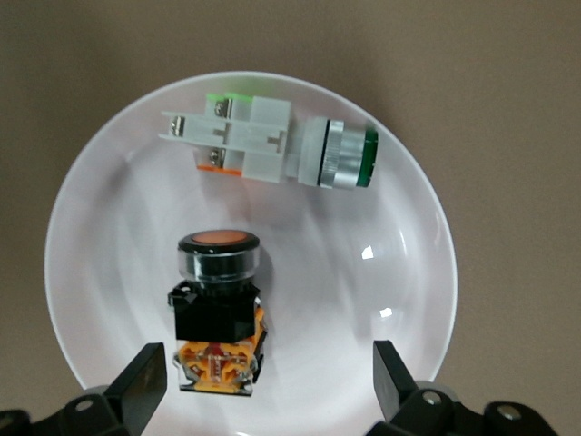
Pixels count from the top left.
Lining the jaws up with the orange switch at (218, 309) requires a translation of 20 millimeters to the left and 25 millimeters up.
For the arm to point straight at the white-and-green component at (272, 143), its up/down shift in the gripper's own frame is 91 millimeters up.
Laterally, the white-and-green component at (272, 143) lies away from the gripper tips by 3 millimeters to the right.
